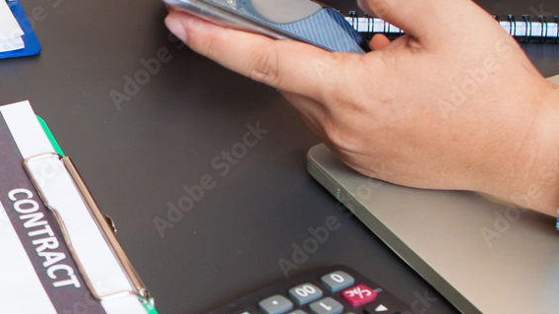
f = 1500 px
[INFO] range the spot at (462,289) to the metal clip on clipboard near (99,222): 7.0in.
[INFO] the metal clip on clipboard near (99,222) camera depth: 28.8in.
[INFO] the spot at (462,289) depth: 28.7in.
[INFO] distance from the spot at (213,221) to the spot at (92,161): 2.9in.
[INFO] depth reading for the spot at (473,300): 28.5in.
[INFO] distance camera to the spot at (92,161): 30.7in.
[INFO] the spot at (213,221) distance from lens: 29.9in.
